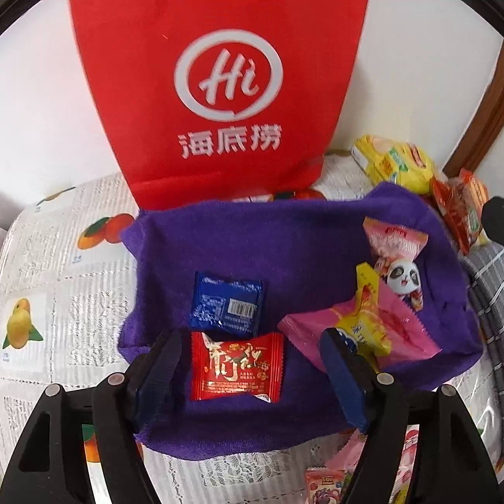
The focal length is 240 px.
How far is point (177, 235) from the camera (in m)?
0.220
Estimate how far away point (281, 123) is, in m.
0.190
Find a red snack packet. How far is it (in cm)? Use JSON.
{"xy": [225, 368], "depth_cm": 16.5}
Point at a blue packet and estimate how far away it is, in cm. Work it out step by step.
Pixel: (229, 307)
Endpoints: (192, 300), (261, 309)
Apparent span = sqrt((261 - 192)^2 + (309 - 300)^2) = 70 px
Real span ≈ 5.8 cm
Depth = focal length * real span / apparent span = 240 * 5.8 / 70 = 19.9 cm
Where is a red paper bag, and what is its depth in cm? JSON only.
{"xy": [216, 99], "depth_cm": 15.5}
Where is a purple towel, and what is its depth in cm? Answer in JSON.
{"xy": [304, 247], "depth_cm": 23.7}
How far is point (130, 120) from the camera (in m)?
0.152
